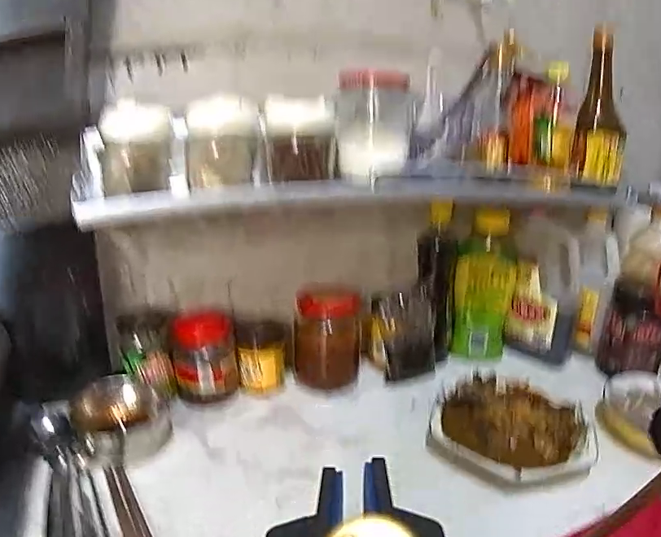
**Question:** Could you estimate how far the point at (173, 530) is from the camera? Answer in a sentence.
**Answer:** The distance between the lens and the point at (173, 530) is 16.7in.

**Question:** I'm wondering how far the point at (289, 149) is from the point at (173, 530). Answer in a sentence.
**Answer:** The distance separating the point at (173, 530) and the point at (289, 149) is roughly 16.7in.

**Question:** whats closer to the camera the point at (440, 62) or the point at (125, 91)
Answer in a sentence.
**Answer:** Of the point at (440, 62) and the point at (125, 91), the shallower in depth is the point at (125, 91).

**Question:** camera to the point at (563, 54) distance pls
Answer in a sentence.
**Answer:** The depth of the point at (563, 54) is 29.6in.

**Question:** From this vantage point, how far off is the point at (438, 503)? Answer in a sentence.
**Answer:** The camera is separated from the point at (438, 503) by 18.5in.

